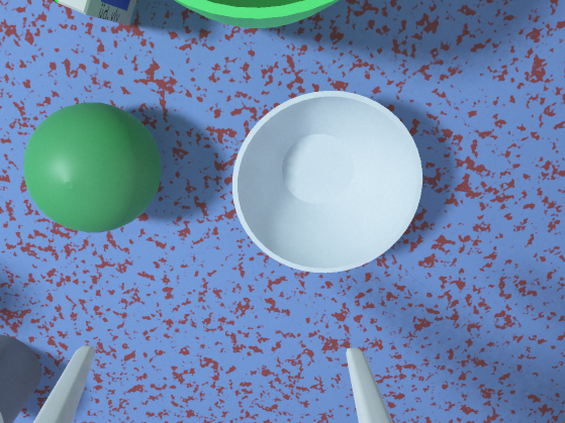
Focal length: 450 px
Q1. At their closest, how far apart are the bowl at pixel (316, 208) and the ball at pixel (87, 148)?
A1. ~32 millimetres

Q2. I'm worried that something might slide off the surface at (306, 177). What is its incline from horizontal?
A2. ~0°

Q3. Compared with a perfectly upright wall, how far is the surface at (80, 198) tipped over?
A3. ~78°

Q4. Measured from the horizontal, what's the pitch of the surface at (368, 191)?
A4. ~52°

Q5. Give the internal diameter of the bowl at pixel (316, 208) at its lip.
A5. ~76 millimetres

